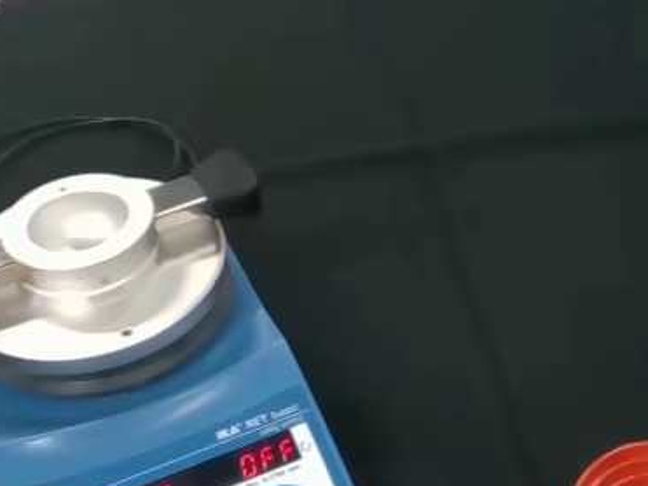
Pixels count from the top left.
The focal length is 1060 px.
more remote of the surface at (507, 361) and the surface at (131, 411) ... surface at (507, 361)
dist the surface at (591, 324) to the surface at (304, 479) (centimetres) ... 21.6
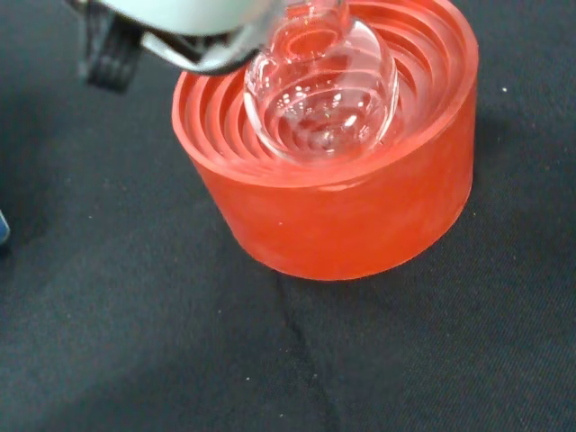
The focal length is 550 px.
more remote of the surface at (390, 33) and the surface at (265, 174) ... surface at (390, 33)
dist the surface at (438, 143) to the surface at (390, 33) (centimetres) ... 5.6
